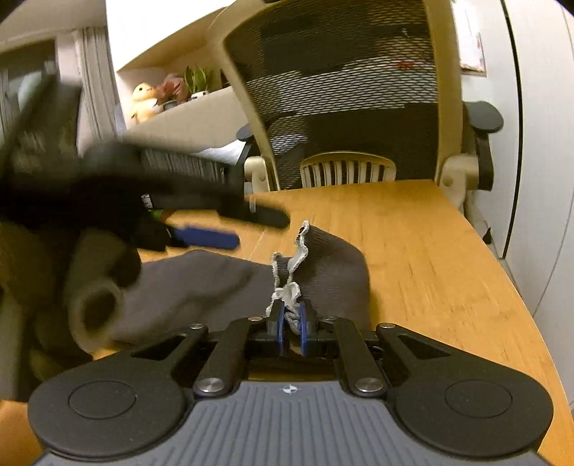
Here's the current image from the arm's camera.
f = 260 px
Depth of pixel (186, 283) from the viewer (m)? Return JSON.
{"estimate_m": 0.243}

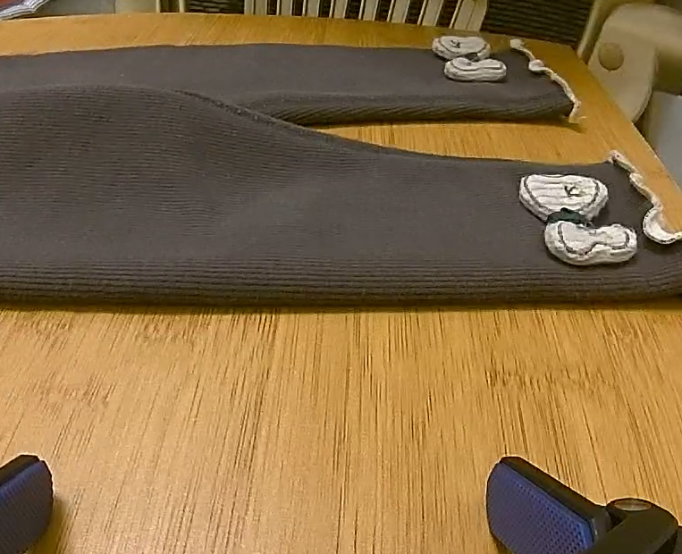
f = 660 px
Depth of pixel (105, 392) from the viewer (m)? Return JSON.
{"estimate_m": 0.166}

